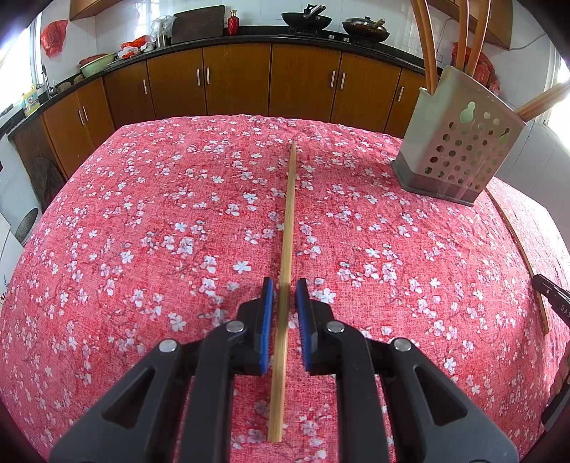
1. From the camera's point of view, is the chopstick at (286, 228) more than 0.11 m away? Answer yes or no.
yes
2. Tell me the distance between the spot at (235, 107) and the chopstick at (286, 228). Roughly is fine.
about 1.27 m
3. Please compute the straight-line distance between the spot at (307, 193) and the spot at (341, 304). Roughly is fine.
about 0.10 m
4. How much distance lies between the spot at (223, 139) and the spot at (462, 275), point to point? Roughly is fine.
about 0.29 m
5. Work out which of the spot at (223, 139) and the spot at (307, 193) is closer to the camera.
the spot at (307, 193)
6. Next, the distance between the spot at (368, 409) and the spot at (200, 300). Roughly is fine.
about 0.11 m
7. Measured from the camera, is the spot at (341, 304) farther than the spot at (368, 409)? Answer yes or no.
yes
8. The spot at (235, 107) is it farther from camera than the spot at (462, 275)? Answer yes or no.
yes
